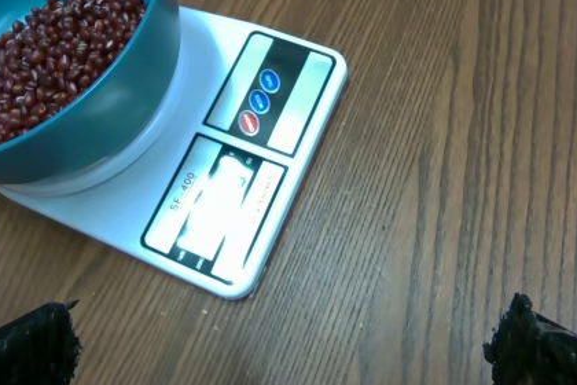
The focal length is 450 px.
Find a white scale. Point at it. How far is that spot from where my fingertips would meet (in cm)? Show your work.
Where the fingertips would meet: at (290, 330), depth ≈ 9.5 cm
White scale: at (184, 200), depth ≈ 23.6 cm
Ahead = object depth - fingertip depth = 23.6 - 9.5 = 14.1 cm
Right of the fingertips ≈ -5.7 cm
Down from the fingertips ≈ -1.9 cm
Distance = sqrt(ahead^2 + right^2 + down^2) = sqrt(14.1^2 + (-5.7)^2 + (-1.9)^2) = 15.3 cm
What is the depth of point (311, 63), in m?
0.259
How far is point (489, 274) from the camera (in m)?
0.215
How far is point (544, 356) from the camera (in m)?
0.082
